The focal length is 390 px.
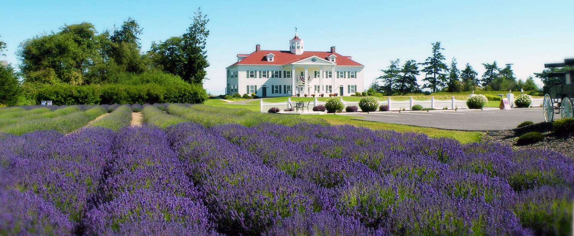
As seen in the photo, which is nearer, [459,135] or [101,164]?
[101,164]

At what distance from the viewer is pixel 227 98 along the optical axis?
5738 centimetres

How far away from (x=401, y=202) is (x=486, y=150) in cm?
352

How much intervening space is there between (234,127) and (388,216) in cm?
666

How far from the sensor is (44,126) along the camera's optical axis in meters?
8.58

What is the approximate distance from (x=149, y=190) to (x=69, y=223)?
1.44 meters

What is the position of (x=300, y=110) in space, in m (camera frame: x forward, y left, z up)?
(31.06, -1.07, 0.61)

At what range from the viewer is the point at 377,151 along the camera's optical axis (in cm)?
554

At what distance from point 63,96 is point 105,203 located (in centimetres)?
3137

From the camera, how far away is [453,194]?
139 inches

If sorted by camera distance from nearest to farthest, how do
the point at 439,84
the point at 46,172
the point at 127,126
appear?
the point at 46,172 → the point at 127,126 → the point at 439,84

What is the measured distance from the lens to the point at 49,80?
2494cm

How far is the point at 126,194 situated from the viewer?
335cm

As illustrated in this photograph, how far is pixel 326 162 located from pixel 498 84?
2.80 m

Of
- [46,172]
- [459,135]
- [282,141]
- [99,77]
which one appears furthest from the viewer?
[99,77]

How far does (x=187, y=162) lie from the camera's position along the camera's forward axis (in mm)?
5676

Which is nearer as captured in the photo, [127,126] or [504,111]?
[127,126]

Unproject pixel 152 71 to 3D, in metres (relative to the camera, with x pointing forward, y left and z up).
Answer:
(52.66, 18.36, 6.32)

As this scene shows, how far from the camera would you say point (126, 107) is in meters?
26.0

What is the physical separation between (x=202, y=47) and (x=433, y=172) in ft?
182

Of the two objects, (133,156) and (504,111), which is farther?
(504,111)

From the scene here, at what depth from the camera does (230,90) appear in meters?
69.5

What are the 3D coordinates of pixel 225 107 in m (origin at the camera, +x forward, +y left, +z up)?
(22.69, 3.59, 0.60)
